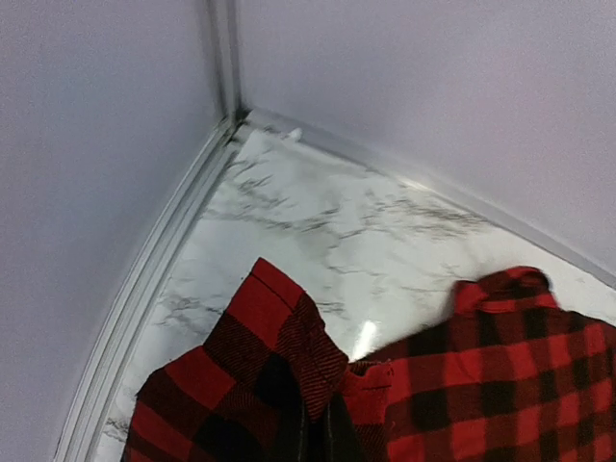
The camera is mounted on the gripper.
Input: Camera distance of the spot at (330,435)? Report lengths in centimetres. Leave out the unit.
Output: 6.7
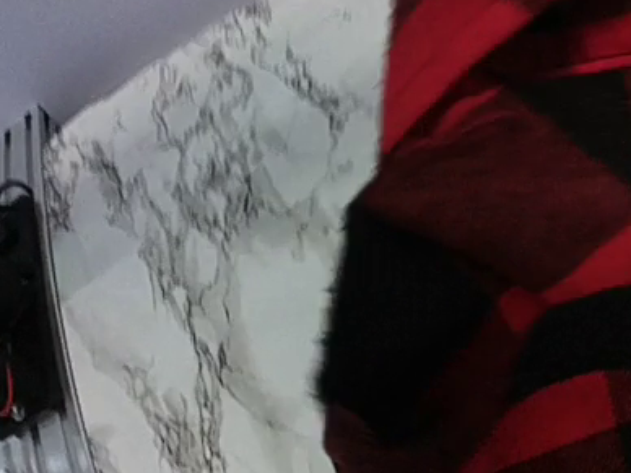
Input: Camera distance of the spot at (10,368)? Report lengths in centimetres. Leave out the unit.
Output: 33.5
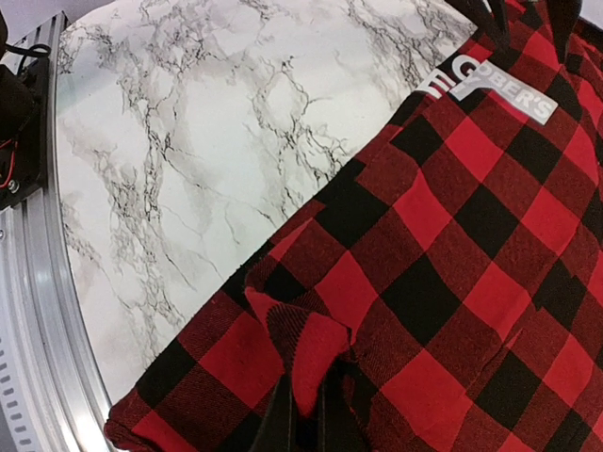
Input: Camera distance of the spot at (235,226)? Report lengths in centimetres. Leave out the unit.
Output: 20.2
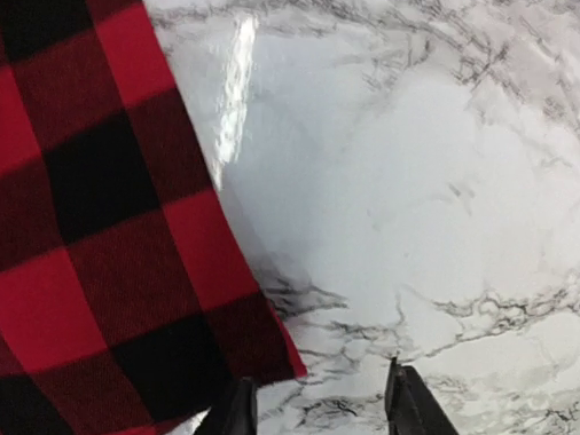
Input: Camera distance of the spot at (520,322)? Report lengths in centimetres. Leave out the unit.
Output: 16.7
